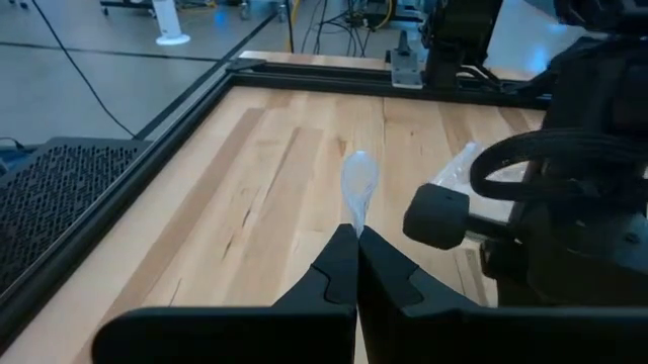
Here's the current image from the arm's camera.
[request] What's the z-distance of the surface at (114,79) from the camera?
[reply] Estimated at 2.386 m.
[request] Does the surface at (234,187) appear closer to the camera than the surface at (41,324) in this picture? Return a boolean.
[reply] false
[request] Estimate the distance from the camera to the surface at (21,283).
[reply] Maybe 0.264 m.
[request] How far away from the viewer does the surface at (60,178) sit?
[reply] 0.622 m.
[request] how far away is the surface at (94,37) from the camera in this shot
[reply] Depth: 3.101 m.
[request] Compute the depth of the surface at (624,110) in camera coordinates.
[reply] Approximately 0.148 m.
